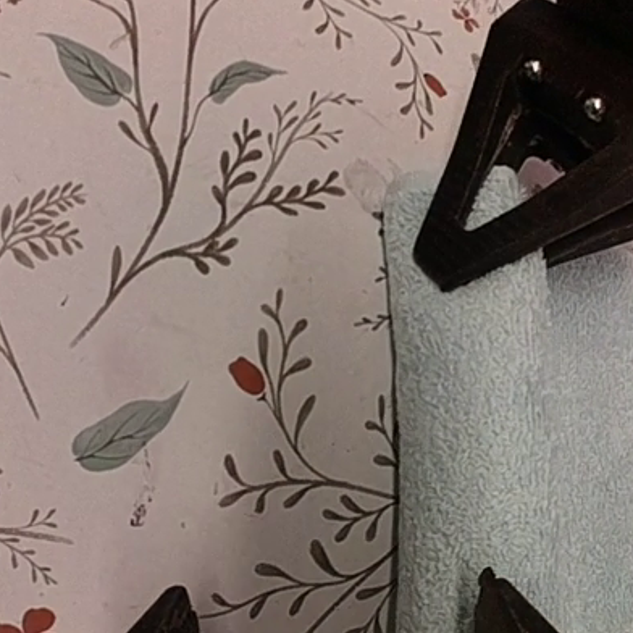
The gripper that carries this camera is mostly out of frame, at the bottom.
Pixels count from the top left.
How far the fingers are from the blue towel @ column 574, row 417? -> roughly 0.121 metres
